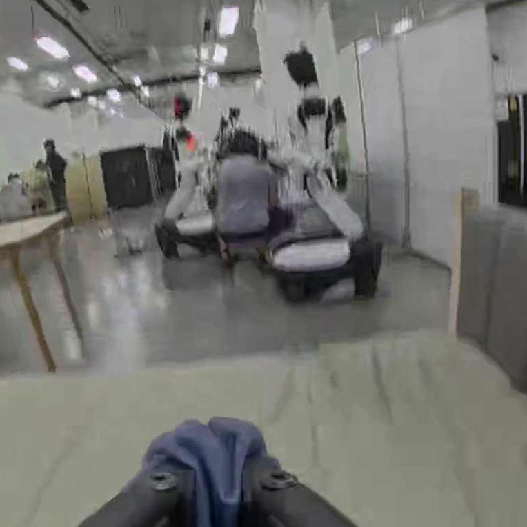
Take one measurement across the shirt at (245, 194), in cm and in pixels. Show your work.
True span ≈ 41.7 cm
Opposite edges: (217, 193), (271, 196)
Apparent span = √((271 − 217)² + (196 − 193)²) = 54 px
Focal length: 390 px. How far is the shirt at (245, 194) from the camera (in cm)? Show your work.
Depth = focal length × true span ÷ apparent span = 390 × 41.7 ÷ 54 = 301.2 cm
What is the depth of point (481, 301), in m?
0.806
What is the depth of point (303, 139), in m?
2.183
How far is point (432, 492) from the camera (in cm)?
50.1
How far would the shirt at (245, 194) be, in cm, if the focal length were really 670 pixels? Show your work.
Depth = focal length × true span ÷ apparent span = 670 × 41.7 ÷ 54 = 517.4 cm
